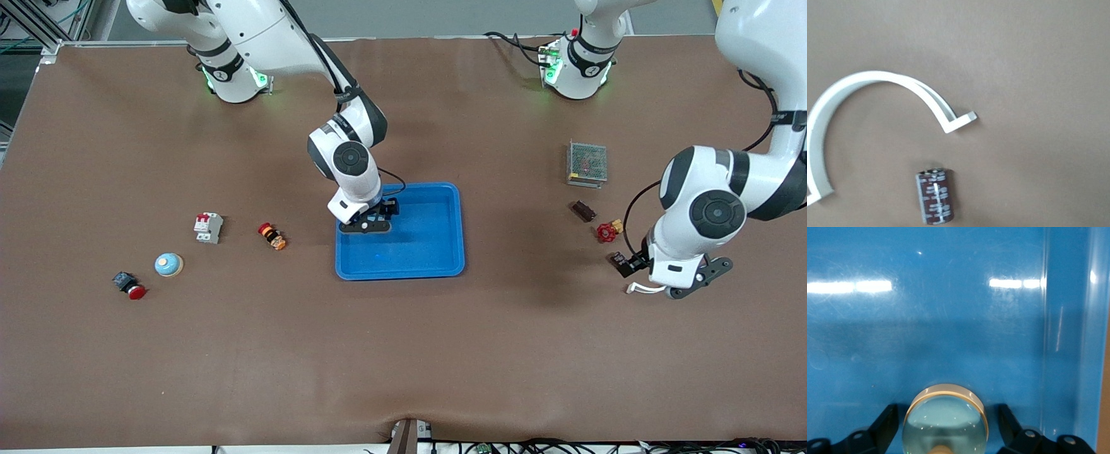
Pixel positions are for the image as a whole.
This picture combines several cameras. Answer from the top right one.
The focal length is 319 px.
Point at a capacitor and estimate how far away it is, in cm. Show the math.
Location: (934, 195)
Edge pixels: (931, 169), (938, 224)
Apparent span = √((938 − 931)² + (224 − 169)²) = 55 px
Real span ≈ 4.9 cm
Distance from the camera = focal length × real span ÷ apparent span = 319 × 4.9 ÷ 55 = 28.4 cm
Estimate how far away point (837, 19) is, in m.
0.321
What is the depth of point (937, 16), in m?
0.296
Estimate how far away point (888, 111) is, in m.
0.317
